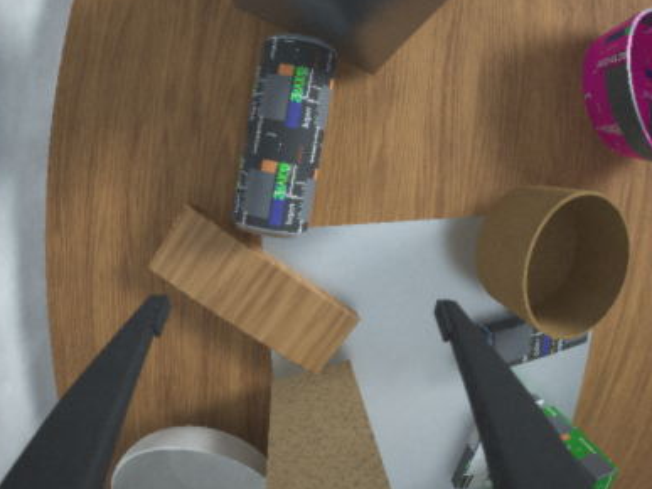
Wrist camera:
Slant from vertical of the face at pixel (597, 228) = 0 deg
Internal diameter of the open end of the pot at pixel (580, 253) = 4 in
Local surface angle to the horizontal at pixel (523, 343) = 0 deg
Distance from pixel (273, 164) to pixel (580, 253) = 11 in
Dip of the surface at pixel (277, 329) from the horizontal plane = 0 deg
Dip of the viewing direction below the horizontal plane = 78 deg
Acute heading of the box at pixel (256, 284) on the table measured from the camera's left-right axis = 35 deg
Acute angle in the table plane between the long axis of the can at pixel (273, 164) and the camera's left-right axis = 80 deg
